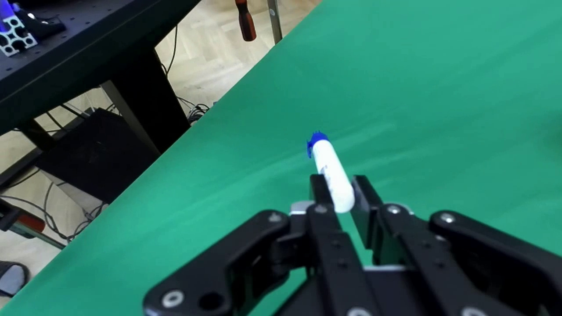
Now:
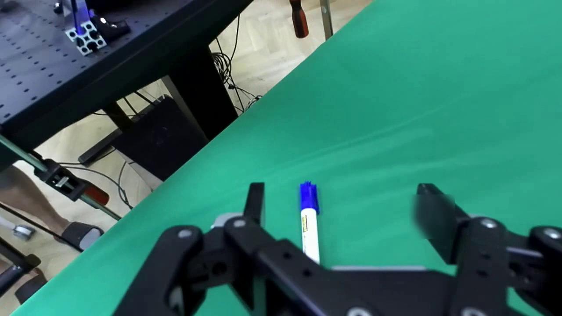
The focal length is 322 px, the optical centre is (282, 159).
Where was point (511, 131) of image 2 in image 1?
[463, 122]
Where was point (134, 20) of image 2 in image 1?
[69, 17]
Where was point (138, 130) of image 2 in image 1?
[65, 147]
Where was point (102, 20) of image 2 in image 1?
[31, 15]
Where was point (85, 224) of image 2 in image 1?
[2, 261]
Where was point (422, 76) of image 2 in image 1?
[376, 74]
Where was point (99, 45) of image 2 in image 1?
[28, 45]
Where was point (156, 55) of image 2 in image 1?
[99, 56]
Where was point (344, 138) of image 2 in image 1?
[310, 138]
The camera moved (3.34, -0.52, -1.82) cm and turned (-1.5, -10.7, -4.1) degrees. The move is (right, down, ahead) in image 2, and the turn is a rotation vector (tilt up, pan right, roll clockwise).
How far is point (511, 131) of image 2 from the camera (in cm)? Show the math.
Match in image 1: (463, 122)
Lens distortion: small
Corrected for the turn = (463, 122) rotated by (1.5, 10.7, 4.1) degrees = (556, 125)
Parallax in x = 556 - 511 = 45 px
Pixels from centre = 556 - 282 = 274 px
Depth = (focal length * move right - pixels from centre * move ahead) / parallax = (322 * 3.34 - 274 * (-1.82)) / 45 = (1075.48 - (-498.68)) / 45 = 1574.16 / 45 = 35.0 cm
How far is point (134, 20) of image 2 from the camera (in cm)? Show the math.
Match in image 1: (69, 17)
Lens distortion: small
Corrected for the turn = (69, 17) rotated by (1.5, 10.7, 4.1) degrees = (154, 9)
Parallax in x = 154 - 134 = 20 px
Pixels from centre = 154 - 282 = -128 px
Depth = (focal length * move right - pixels from centre * move ahead) / parallax = (322 * 3.34 - (-128) * (-1.82)) / 20 = (1075.48 - 232.96) / 20 = 842.52 / 20 = 42.1 cm
